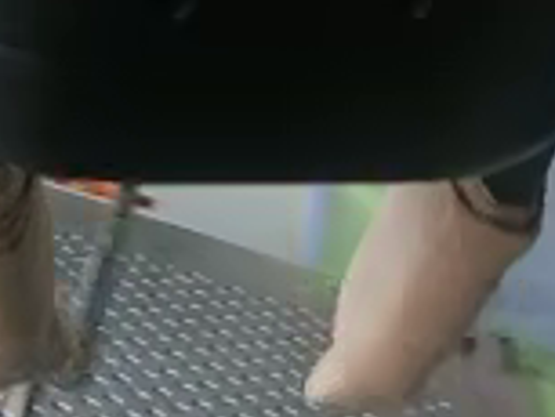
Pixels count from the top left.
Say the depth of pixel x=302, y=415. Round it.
0.53 metres
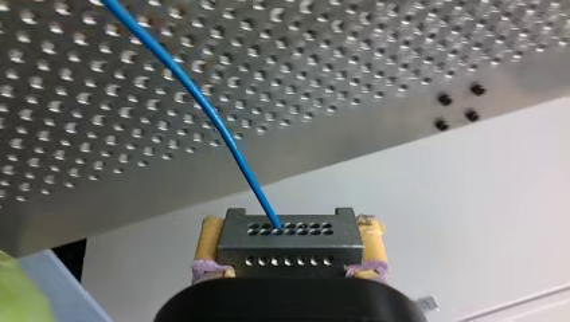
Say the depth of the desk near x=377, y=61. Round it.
0.31 metres
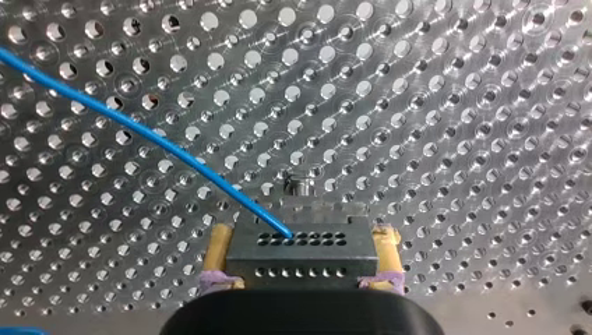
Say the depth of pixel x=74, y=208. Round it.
0.27 metres
